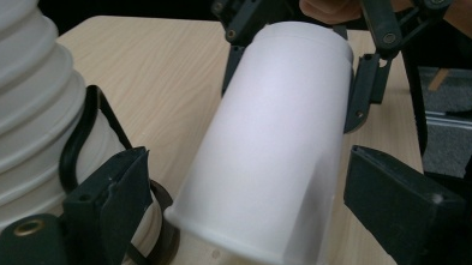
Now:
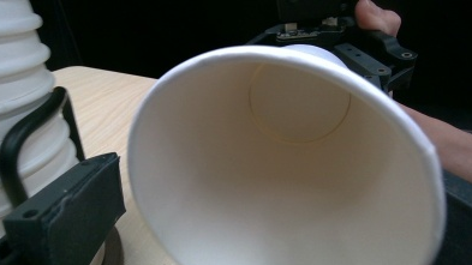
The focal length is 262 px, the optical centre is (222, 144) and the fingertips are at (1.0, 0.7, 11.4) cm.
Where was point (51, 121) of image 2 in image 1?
[92, 125]
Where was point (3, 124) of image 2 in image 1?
[55, 146]
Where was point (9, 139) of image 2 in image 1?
[64, 159]
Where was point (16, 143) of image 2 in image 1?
[71, 160]
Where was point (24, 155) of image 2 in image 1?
[80, 165]
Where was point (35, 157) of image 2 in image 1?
[88, 162]
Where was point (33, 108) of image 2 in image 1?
[75, 122]
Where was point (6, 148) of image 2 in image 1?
[64, 166]
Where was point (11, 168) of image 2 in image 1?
[71, 179]
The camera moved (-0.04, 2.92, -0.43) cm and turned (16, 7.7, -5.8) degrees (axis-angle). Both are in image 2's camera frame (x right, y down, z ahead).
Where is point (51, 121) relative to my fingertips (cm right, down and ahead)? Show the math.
Match in image 1: (92, 125)
Lens distortion: small
Corrected for the turn = (92, 125) rotated by (-16, -7.7, 5.8) degrees = (42, 184)
Shift in y = 184 - 121 = 63 px
Pixels from centre = 184 - 144 = 40 px
Depth = (focal length · move down - pixels from centre · move ahead) / shift = (262 · 2.92 - 40 · (-0.43)) / 63 = (765.04 - (-17.2)) / 63 = 782.24 / 63 = 12.4 cm
Right of the camera = (x - centre x) · depth / focal length = (51 - 222) · 12.4 / 262 = -8.1 cm
Down from the camera = (y - centre y) · depth / focal length = (121 - 144) · 12.4 / 262 = -1.1 cm
Offset = (right, down, depth) - fingertips = (-8.1, -1.1, 12.4) - (1.0, 0.7, 11.4) = (-9.1, -1.8, 1.0) cm
Between the fingers? no
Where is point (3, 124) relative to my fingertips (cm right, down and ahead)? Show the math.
Match in image 1: (55, 146)
Lens distortion: small
Corrected for the turn = (55, 146) rotated by (-16, -7.7, 5.8) degrees = (-10, 204)
Shift in y = 204 - 124 = 80 px
Pixels from centre = 204 - 144 = 60 px
Depth = (focal length · move down - pixels from centre · move ahead) / shift = (262 · 2.92 - 60 · (-0.43)) / 80 = (765.04 - (-25.8)) / 80 = 790.84 / 80 = 9.9 cm
Right of the camera = (x - centre x) · depth / focal length = (3 - 222) · 9.9 / 262 = -8.3 cm
Down from the camera = (y - centre y) · depth / focal length = (124 - 144) · 9.9 / 262 = -0.8 cm
Offset = (right, down, depth) - fingertips = (-8.3, -0.8, 9.9) - (1.0, 0.7, 11.4) = (-9.3, -1.5, -1.5) cm
Between the fingers? no
